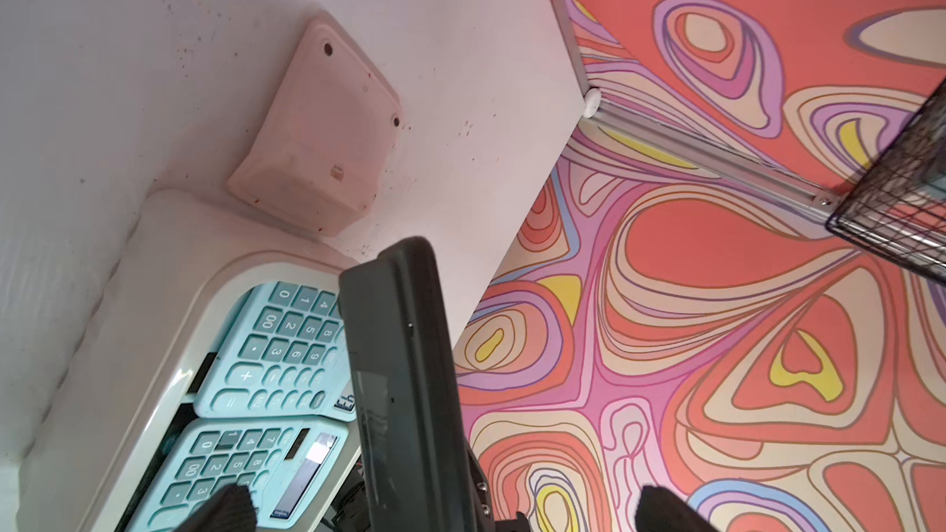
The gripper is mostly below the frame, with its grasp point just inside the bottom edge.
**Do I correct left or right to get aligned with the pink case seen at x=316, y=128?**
Hmm, left.

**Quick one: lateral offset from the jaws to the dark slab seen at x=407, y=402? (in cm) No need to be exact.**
That's 2 cm to the left.

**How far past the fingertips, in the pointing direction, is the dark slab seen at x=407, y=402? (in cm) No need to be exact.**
Around 3 cm to go.

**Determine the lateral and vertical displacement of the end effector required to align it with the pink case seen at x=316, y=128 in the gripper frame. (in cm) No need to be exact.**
Move the gripper 12 cm to the left and 7 cm up.

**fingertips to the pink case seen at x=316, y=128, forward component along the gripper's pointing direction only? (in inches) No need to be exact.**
Roughly 10 in.

